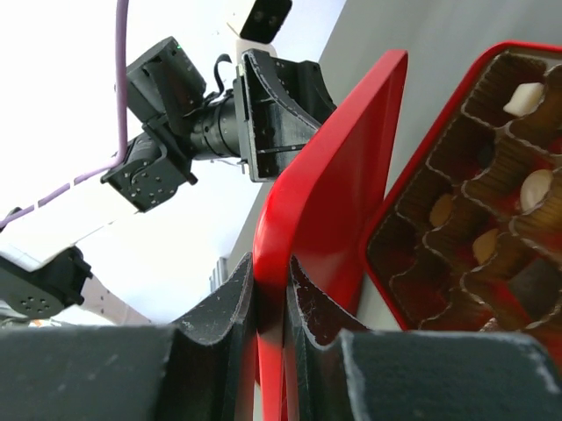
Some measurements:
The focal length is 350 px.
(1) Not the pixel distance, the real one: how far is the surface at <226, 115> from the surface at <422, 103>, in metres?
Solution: 0.206
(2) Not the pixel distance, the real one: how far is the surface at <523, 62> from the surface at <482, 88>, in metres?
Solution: 0.028
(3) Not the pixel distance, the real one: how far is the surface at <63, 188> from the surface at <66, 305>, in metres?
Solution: 0.173
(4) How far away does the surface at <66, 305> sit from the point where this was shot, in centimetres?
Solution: 45.6
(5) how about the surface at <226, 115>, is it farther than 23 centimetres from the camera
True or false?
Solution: True
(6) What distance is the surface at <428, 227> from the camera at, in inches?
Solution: 10.7
